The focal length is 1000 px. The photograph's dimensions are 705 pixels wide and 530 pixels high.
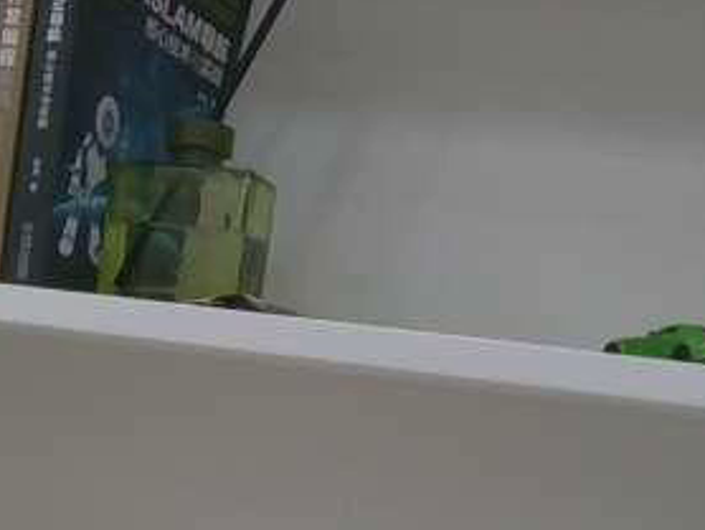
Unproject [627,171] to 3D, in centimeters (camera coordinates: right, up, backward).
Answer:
(17.9, 6.0, -67.9)

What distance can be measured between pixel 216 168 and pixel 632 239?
0.914 feet

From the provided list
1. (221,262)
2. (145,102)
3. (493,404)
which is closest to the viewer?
(221,262)

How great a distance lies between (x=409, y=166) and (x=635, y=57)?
16.2 cm

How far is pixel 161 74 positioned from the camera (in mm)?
638

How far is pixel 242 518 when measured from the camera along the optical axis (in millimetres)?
678

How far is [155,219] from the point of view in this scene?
1.923ft

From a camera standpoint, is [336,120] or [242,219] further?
[336,120]

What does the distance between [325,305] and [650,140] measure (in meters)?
0.239

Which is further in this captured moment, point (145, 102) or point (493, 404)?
point (493, 404)

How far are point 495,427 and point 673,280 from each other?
0.149 metres

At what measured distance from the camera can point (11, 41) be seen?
21.63 inches

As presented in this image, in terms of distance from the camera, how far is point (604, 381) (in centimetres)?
43.0

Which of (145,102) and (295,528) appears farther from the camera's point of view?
(295,528)

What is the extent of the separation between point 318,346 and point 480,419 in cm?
24.7

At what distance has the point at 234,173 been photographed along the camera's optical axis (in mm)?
580

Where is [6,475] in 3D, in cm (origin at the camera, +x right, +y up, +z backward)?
(-25.5, -15.3, -70.6)

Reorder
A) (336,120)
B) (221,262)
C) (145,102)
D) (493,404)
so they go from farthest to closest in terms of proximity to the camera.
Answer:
(336,120) > (493,404) > (145,102) > (221,262)

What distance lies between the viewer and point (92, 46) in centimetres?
56.7

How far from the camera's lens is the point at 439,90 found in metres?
0.705

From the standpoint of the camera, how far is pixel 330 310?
0.693 m

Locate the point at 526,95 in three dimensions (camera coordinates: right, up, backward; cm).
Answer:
(11.5, 11.1, -69.6)

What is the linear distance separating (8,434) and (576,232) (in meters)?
0.426
